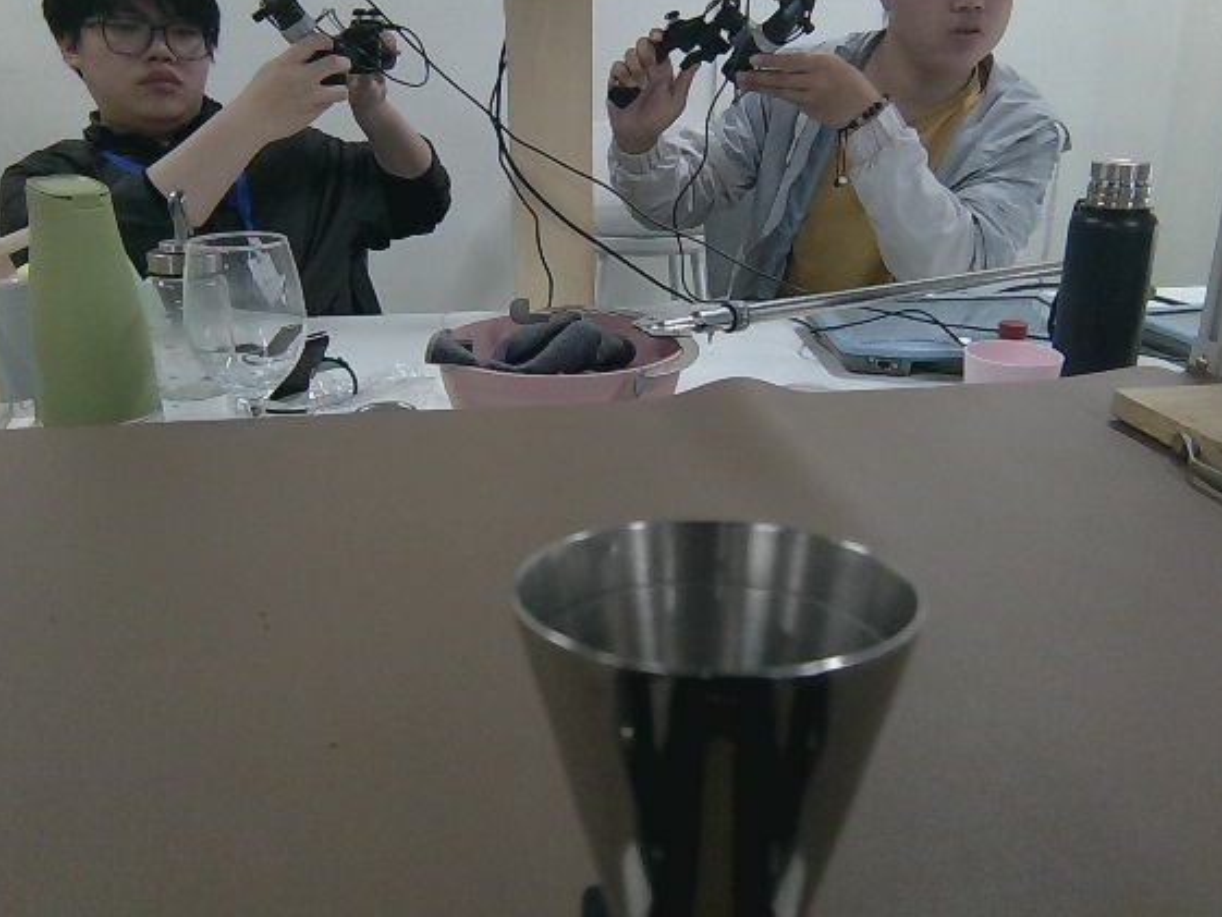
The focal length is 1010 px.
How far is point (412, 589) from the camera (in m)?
0.407
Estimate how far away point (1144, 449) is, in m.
0.555
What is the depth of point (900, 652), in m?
0.124
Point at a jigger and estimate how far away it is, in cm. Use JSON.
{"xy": [732, 632], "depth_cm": 14.3}
